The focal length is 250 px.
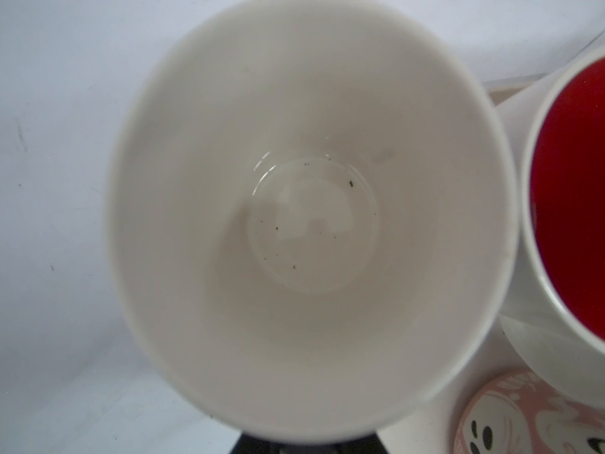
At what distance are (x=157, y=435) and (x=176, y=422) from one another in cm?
1.1

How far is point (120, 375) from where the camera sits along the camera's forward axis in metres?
0.14

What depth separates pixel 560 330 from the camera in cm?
7.0

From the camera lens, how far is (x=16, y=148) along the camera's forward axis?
0.458 ft

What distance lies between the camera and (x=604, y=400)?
3.56 inches

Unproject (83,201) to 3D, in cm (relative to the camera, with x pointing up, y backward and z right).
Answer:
(1.3, -14.0, -11.8)

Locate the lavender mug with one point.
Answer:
(302,196)

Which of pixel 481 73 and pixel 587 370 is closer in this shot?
pixel 587 370

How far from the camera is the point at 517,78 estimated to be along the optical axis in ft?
0.50

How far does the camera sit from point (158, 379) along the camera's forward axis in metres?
0.14

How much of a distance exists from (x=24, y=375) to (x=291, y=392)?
0.535ft

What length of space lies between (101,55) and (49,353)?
0.15m

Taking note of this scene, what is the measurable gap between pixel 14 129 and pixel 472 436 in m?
0.28

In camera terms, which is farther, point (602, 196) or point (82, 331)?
point (82, 331)

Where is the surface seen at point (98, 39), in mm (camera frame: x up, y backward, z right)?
(98, -142, -113)

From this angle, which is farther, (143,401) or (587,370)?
(143,401)

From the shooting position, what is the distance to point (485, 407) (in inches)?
5.16

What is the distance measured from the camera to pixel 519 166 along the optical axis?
0.06 m
